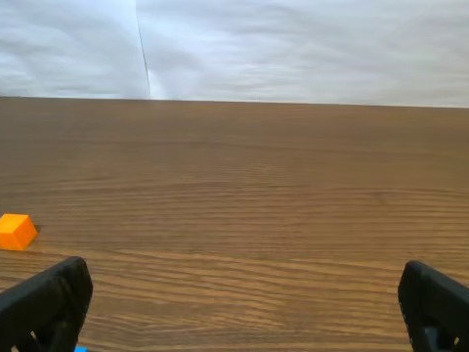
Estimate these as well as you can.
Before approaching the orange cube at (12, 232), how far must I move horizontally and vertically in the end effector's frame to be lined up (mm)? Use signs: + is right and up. (-233, -121)
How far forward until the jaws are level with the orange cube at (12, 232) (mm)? 175
